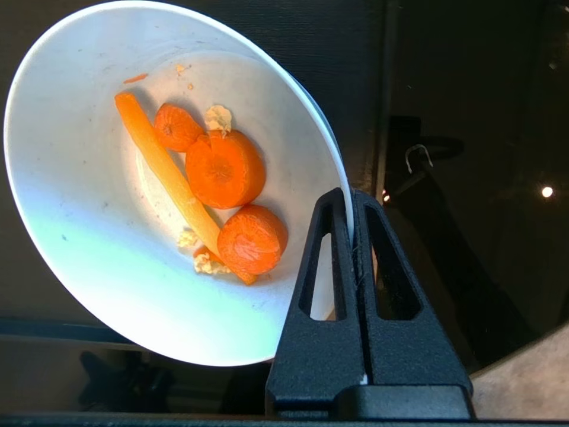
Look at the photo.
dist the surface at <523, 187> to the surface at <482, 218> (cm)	2.6
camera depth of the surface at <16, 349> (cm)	28.8
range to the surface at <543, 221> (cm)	18.8
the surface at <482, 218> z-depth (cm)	19.4
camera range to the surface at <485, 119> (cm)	17.8
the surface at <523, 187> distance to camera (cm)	18.4
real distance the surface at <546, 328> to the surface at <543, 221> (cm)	6.7
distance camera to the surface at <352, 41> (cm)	17.4
